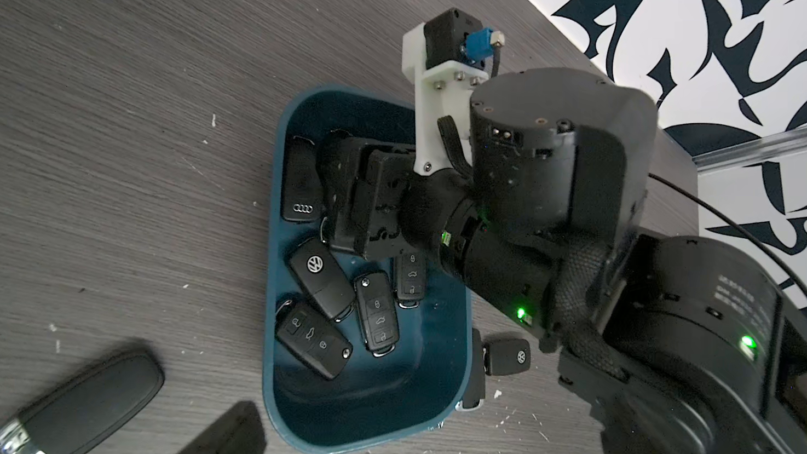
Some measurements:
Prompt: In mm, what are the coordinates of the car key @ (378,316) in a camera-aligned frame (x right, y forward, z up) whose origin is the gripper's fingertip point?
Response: [-43, 225, -32]

